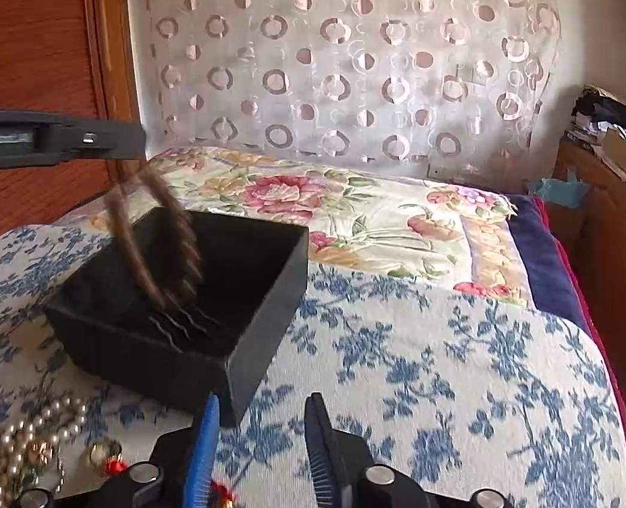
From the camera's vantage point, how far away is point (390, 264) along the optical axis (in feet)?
2.730

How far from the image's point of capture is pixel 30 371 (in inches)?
7.60

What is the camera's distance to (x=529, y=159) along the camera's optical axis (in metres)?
1.764

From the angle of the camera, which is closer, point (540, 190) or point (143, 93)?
point (540, 190)

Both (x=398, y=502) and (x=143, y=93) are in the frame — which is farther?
(x=143, y=93)

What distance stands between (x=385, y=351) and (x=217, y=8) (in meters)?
2.136

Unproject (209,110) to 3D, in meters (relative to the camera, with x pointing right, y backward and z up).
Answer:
(-0.586, -2.035, 0.883)

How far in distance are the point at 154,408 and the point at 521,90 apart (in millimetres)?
2111

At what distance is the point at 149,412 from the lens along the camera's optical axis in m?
0.181

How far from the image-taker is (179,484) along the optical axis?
0.212 feet

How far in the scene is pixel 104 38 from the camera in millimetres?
1018

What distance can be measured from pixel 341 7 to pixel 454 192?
117.7 cm

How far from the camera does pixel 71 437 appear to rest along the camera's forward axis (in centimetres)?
15.7

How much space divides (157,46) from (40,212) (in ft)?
4.826

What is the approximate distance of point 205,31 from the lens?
1.777 m

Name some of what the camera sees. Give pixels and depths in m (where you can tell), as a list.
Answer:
- wooden wardrobe (24, 31)
- floral quilt (353, 198): 1.145 m
- black open box (263, 299)
- pearl necklace (24, 449)
- blue-flowered cloth (442, 389): 0.207 m
- brown beaded bracelet (156, 234)

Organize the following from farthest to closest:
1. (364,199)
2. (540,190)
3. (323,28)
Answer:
1. (323,28)
2. (540,190)
3. (364,199)

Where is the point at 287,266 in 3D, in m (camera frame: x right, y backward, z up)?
(-0.015, -0.210, -0.007)
